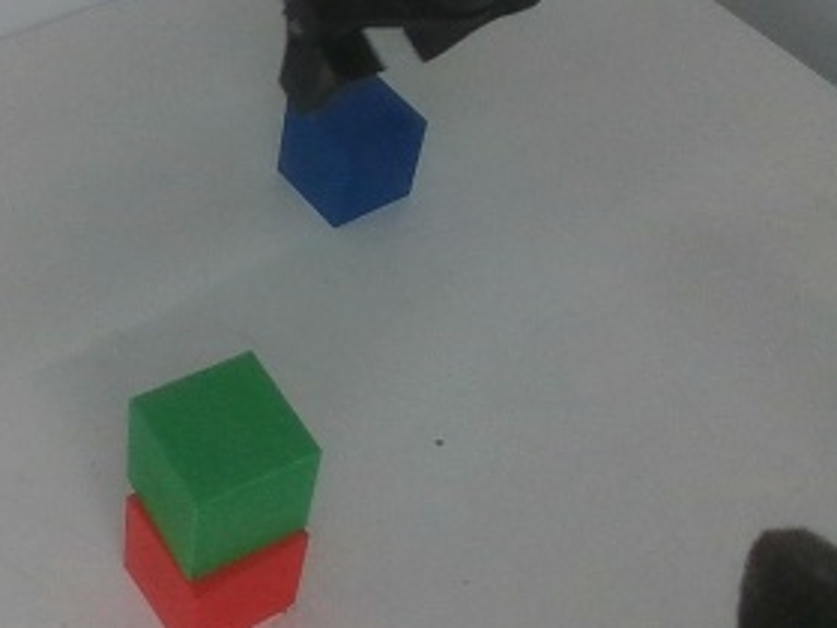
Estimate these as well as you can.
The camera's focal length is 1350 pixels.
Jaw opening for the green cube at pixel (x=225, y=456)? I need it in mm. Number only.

65

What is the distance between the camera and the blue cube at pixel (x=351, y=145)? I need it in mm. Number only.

637

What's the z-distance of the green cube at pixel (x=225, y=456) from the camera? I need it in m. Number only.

0.451

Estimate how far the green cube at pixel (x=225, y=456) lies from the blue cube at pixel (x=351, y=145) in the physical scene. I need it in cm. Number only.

23.0

